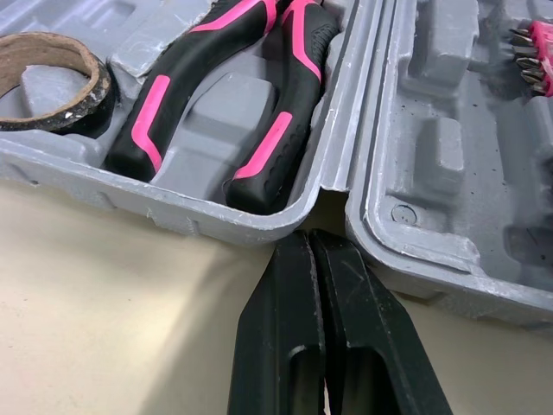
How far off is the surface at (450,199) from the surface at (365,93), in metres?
0.043 m
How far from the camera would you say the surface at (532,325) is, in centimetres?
8.4 cm
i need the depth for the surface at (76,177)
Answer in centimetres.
8.1 cm
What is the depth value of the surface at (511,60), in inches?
5.4 in
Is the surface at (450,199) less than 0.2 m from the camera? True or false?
True
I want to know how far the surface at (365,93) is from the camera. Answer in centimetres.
9.9 cm
